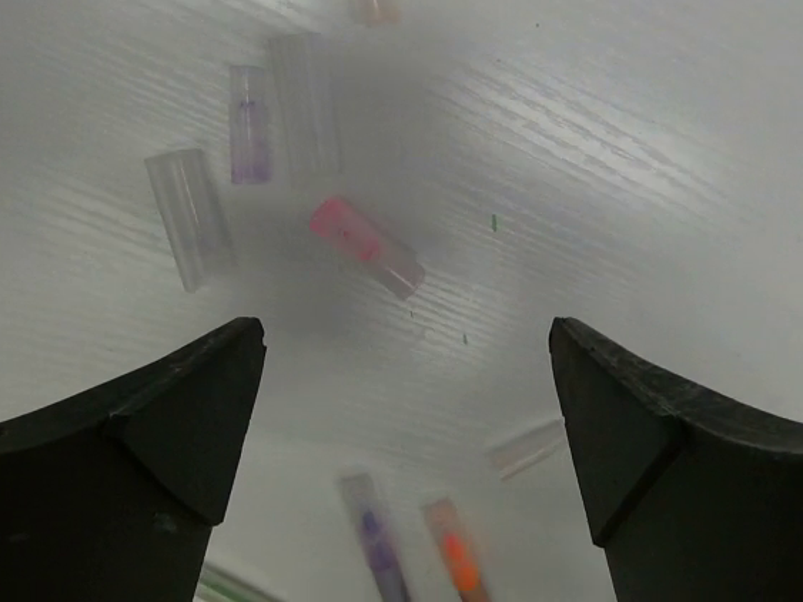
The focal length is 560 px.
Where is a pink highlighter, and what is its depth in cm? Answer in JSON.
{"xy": [392, 266], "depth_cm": 18.4}
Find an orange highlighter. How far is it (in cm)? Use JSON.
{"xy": [441, 515], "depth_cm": 22.4}
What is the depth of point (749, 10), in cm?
17.3
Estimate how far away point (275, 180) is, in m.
0.168
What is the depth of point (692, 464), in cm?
7.1
